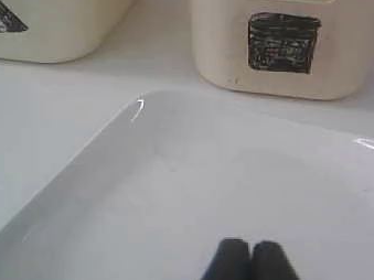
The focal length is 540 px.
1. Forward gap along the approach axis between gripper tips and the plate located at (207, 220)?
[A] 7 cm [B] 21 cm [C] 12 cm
[B]
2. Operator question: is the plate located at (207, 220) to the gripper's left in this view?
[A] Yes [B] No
[A]
